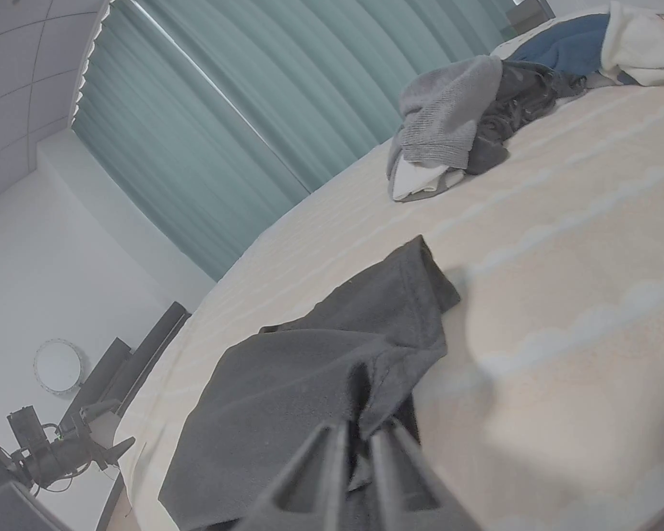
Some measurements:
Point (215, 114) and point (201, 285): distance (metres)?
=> approximately 1.709 m
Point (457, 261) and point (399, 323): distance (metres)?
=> approximately 0.080 m
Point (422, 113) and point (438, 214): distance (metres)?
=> approximately 0.125 m
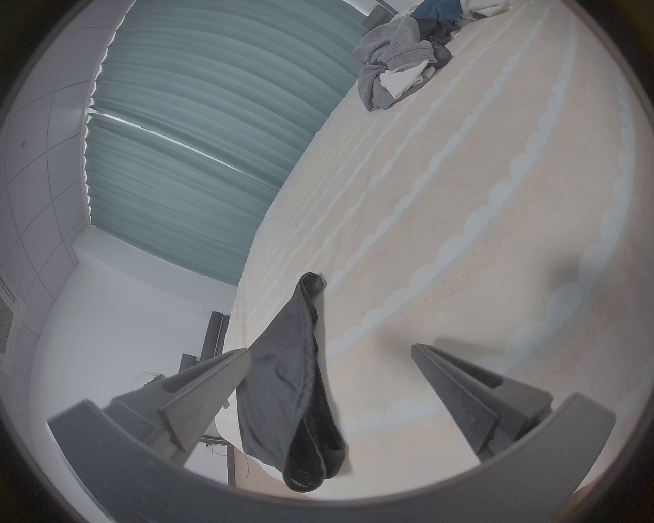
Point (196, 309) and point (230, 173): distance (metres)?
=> approximately 1.780 m
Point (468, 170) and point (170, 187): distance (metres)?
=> approximately 2.195 m
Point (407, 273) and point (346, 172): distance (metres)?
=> approximately 0.256 m
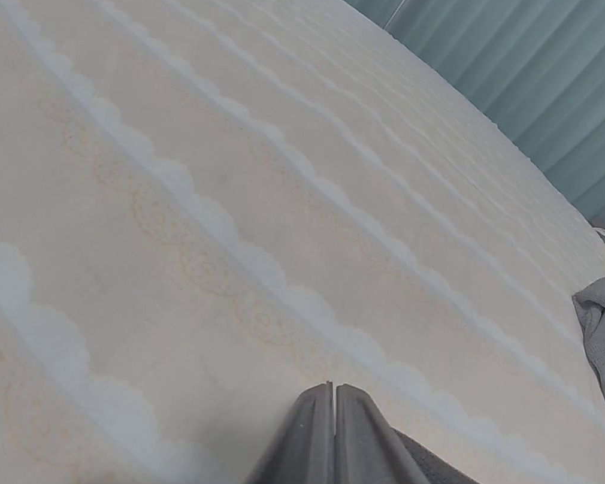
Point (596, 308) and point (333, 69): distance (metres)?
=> approximately 0.436 m
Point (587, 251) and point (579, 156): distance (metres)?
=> approximately 0.816 m
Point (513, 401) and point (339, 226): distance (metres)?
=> approximately 0.152 m
